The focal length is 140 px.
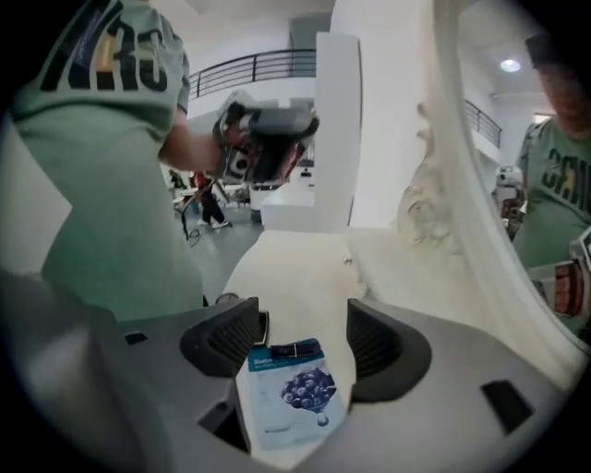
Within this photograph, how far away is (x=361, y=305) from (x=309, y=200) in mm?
951

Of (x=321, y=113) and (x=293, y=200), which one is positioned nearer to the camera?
(x=321, y=113)

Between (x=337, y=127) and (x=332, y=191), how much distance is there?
0.38 m

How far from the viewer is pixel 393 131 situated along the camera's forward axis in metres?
0.33

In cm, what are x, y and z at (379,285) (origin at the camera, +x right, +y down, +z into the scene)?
(13.6, 8.9, 20.5)

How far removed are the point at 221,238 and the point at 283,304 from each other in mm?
1974

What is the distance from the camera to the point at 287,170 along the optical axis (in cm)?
19.5

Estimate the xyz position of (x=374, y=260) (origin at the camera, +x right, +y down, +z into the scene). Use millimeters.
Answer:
(155, 57, 257)

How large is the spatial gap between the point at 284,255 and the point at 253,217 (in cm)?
210.5

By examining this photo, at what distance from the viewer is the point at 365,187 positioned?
63.2 centimetres

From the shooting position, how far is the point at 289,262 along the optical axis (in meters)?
0.39

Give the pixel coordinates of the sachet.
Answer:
(291, 393)

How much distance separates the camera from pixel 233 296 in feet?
0.85

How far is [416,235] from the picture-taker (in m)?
0.23

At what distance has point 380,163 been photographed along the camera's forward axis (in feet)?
1.47

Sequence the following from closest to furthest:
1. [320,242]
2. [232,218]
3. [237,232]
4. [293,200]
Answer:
[320,242]
[293,200]
[237,232]
[232,218]

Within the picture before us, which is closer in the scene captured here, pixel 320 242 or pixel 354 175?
pixel 320 242

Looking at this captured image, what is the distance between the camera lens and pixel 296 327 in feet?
0.74
